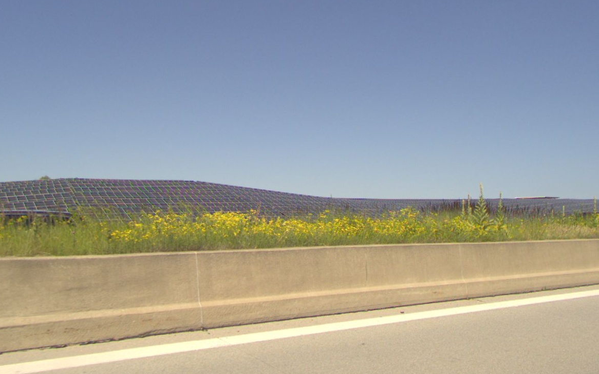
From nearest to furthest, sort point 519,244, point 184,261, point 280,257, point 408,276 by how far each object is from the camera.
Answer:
point 184,261 → point 280,257 → point 408,276 → point 519,244

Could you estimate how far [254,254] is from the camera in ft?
21.8

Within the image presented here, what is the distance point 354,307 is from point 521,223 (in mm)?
6187

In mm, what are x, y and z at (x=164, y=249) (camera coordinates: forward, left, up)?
(6150, 1687, -750)

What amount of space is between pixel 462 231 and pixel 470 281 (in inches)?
39.1

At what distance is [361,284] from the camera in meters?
7.62

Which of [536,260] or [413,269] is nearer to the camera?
[413,269]

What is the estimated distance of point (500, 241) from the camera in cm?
986

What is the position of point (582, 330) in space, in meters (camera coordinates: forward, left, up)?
(6.65, -3.49, -1.72)

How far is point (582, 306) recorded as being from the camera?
8.28 meters

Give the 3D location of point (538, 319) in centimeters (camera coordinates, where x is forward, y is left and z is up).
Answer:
(716, -319, -173)

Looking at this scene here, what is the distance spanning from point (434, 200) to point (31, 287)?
10157 mm

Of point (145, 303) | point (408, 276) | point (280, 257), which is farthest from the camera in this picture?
point (408, 276)

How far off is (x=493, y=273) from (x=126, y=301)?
6.78 metres

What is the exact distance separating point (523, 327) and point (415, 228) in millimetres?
2570

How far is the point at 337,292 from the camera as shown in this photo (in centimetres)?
729

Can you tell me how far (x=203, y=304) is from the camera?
19.8 ft

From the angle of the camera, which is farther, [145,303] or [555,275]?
[555,275]

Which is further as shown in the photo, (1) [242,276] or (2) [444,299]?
(2) [444,299]

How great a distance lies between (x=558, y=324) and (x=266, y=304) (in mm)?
3809

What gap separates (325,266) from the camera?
24.0ft

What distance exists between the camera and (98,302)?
5.34 metres

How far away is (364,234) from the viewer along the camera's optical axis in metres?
8.47
